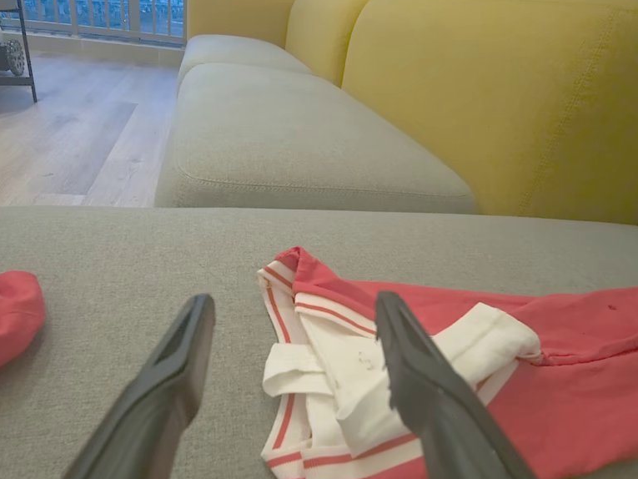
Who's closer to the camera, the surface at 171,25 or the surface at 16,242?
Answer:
The surface at 16,242.
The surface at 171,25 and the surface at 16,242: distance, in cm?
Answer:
About 383 cm.
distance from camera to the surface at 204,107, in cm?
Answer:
About 90 cm.
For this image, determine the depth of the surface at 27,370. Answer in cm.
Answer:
About 22 cm.
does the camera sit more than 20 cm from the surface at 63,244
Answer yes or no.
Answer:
Yes.
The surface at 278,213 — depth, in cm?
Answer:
About 47 cm.
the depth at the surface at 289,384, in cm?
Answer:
About 22 cm.
